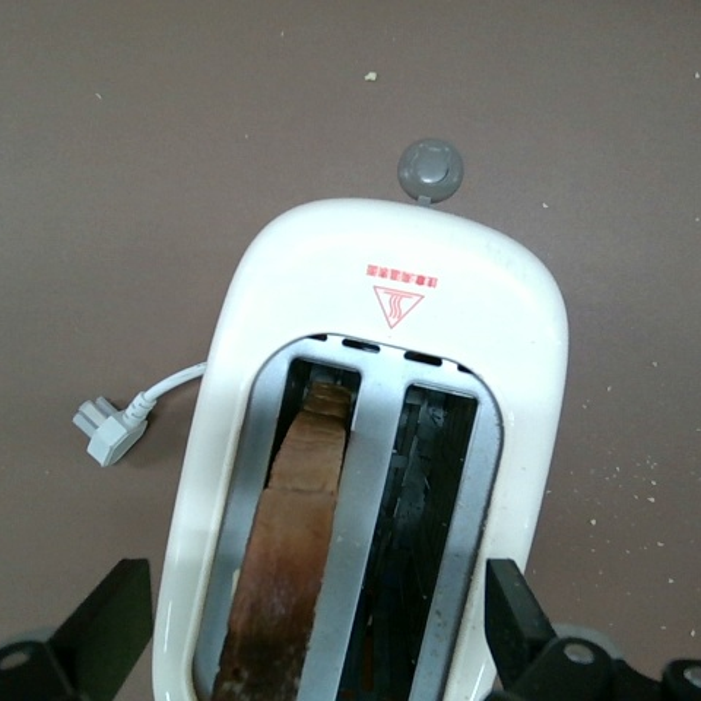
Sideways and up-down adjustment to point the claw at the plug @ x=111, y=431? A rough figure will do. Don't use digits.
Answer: Left: fourteen centimetres, then up: zero centimetres.
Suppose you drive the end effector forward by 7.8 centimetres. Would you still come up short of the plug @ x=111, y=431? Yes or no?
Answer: Yes.
